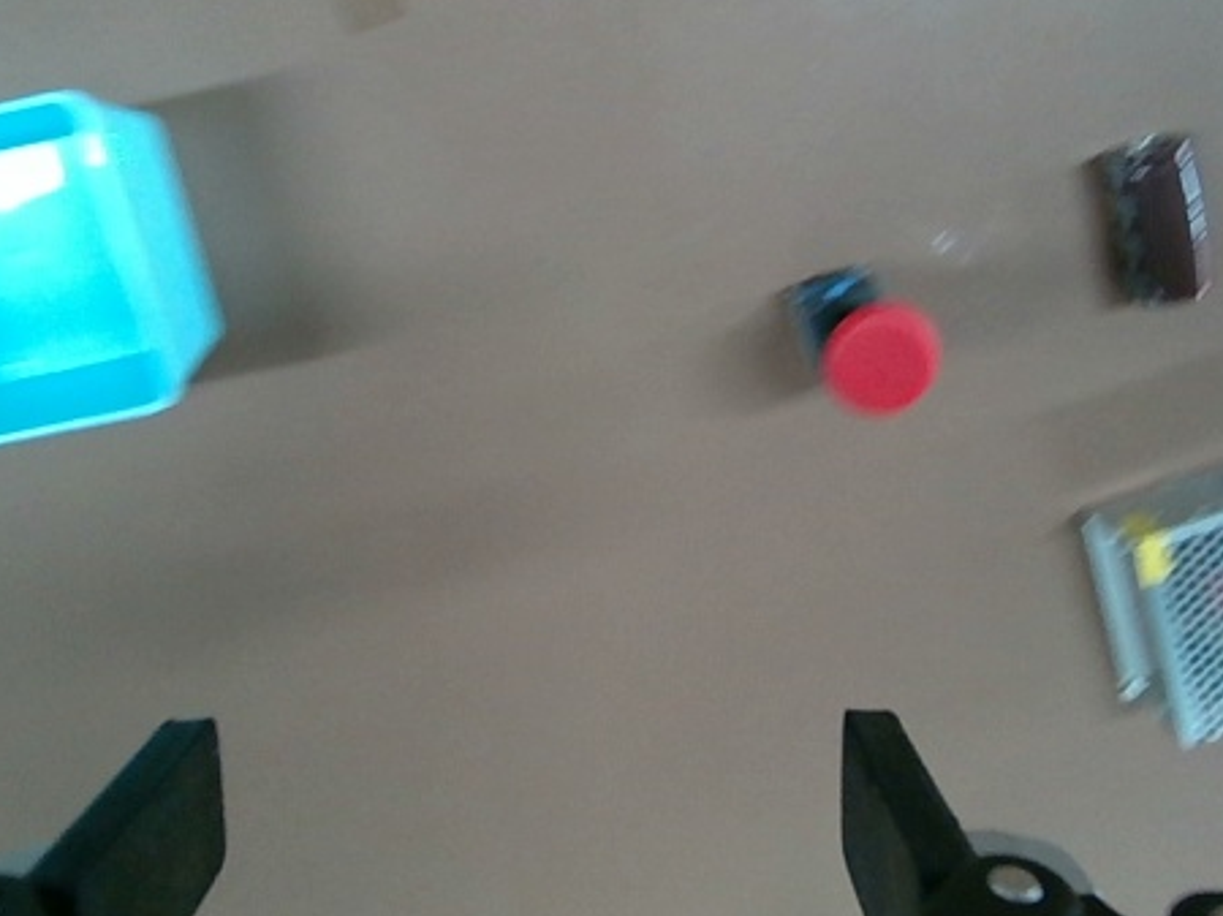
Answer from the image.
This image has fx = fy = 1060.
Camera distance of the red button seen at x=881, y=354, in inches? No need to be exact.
Approx. 14 inches.
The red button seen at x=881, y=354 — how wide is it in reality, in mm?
Approx. 39 millimetres.
